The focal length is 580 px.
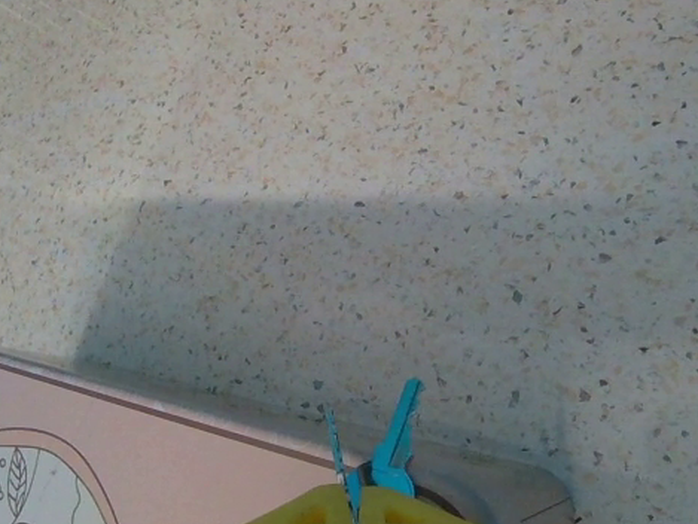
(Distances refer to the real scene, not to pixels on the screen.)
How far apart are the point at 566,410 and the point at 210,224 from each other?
0.17m

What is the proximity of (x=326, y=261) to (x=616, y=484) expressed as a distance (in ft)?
0.41

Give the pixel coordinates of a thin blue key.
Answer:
(392, 442)

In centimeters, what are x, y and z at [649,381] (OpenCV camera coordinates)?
(8.4, 3.4, 16.1)

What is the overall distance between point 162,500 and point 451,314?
109mm

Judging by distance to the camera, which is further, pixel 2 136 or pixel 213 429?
pixel 2 136

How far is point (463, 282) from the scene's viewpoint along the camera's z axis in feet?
0.64

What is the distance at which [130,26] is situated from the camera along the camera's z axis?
336 millimetres

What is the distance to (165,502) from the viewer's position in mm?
125

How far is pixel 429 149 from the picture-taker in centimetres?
21.7

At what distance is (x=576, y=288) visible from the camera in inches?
7.00

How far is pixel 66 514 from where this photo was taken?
0.14 metres

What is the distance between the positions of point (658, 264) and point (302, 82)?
16.2 cm

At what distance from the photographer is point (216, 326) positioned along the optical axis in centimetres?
24.4

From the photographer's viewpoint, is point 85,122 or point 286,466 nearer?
point 286,466

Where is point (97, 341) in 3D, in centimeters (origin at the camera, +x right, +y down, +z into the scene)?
(-12.2, 3.9, 28.0)

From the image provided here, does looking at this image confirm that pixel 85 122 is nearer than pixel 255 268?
No

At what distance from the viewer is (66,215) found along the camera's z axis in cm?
31.9
